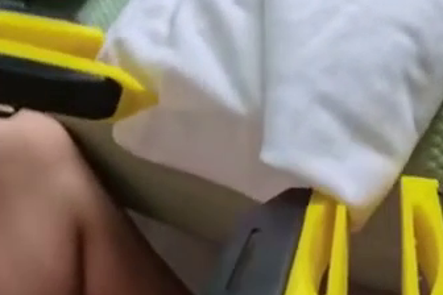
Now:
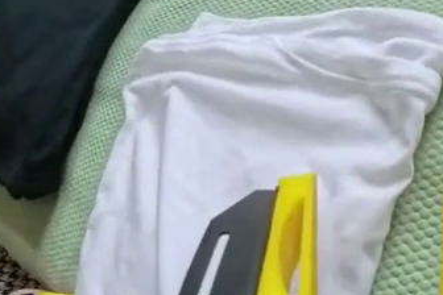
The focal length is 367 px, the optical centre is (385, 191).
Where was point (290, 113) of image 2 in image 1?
out of view
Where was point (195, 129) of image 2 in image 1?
out of view
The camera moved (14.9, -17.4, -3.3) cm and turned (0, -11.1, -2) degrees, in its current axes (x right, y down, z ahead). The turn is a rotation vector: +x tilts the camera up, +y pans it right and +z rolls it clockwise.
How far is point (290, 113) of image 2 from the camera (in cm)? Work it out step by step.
In image 1: out of view, so can't triangulate
Depth by eye ≈ 23.1 cm
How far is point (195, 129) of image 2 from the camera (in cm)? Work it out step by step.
In image 1: out of view, so can't triangulate
Depth by eye ≈ 24.1 cm
